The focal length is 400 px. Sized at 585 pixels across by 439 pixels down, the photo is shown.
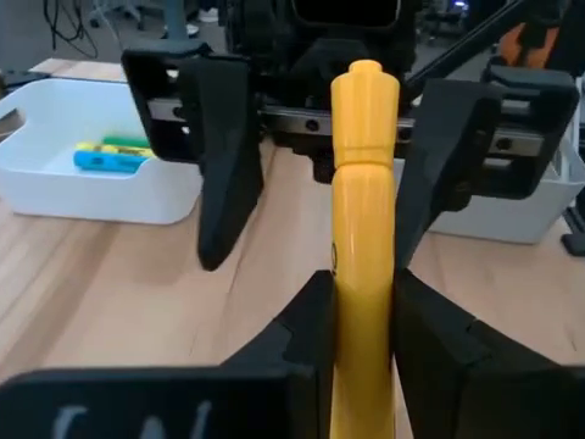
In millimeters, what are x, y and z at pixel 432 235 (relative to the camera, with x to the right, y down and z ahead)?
(142, 17, 388)

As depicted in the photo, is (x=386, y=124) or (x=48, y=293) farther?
(x=48, y=293)

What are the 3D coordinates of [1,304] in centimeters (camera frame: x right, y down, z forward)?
(-22.6, 6.6, 32.8)

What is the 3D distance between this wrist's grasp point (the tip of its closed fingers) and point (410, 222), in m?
0.027

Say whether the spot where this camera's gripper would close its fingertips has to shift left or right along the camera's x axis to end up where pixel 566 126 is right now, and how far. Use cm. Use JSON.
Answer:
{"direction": "right", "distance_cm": 8.5}

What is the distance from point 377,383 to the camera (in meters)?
0.093

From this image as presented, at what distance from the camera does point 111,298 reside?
1.091ft

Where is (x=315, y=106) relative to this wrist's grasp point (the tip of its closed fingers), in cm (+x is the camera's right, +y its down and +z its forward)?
(-1.0, -6.9, 6.4)

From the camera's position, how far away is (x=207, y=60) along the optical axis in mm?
157

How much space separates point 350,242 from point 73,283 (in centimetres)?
31.9

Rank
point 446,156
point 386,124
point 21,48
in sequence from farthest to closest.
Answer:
point 21,48 > point 446,156 > point 386,124

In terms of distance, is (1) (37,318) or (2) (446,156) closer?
(2) (446,156)

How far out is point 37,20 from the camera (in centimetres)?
319.9

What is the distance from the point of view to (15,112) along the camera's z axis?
0.429m

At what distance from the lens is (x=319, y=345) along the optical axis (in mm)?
66

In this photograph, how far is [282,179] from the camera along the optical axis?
18.01 inches

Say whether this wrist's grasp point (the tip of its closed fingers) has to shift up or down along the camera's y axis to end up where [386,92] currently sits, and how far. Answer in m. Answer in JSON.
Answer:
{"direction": "up", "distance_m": 0.054}

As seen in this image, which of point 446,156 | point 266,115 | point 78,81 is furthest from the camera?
point 78,81

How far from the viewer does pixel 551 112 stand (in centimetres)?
14.4

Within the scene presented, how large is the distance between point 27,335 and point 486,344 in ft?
1.112

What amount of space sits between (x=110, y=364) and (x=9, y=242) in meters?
0.177

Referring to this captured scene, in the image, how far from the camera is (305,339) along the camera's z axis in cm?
6.8

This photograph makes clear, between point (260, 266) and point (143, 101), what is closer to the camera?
point (143, 101)

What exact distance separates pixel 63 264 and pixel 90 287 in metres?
0.042

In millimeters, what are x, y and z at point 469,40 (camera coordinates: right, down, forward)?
(207, -208, 442)

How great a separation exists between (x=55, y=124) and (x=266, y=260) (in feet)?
0.954

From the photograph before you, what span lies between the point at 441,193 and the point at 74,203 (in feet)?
1.174
